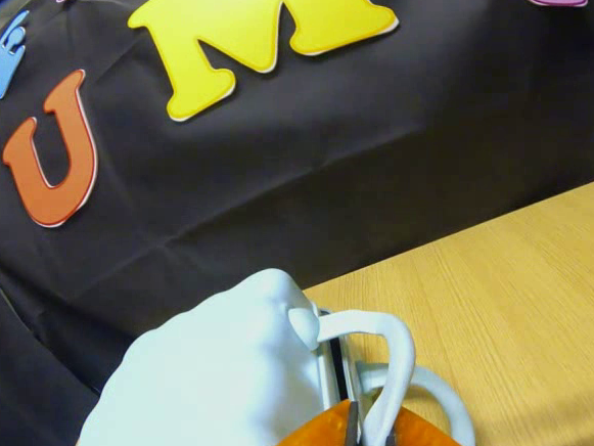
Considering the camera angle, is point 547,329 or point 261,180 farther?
point 261,180

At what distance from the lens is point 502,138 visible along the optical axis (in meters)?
0.38

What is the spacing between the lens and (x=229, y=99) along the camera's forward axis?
42.0 centimetres

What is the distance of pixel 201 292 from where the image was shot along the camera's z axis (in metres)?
0.54

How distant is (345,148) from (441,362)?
314 mm

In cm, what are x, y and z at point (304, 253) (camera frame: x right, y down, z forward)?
(1.0, 5.1, 49.0)

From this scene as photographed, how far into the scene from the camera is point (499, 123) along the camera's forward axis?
371mm

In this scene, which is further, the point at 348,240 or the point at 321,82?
the point at 348,240

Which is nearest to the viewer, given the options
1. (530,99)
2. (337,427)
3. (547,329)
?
(337,427)

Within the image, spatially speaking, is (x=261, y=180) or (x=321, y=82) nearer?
(x=321, y=82)

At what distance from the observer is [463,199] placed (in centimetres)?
42.4

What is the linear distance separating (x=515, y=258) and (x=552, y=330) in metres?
0.14

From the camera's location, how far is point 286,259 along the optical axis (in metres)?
0.50

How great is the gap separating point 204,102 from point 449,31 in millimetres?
344

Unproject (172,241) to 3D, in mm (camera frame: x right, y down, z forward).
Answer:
(-209, 28, 517)

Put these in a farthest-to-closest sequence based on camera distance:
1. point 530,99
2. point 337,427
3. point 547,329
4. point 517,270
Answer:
point 530,99 > point 517,270 > point 547,329 > point 337,427

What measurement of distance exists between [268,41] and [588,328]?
0.52 m

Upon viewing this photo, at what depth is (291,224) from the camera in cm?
47.5

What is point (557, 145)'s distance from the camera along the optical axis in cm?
36.5

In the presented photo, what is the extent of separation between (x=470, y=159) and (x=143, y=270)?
0.57 metres

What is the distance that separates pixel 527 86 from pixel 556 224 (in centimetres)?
23.1

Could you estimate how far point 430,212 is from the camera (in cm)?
43.9

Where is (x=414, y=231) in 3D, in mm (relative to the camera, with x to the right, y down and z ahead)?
(170, 12, 454)
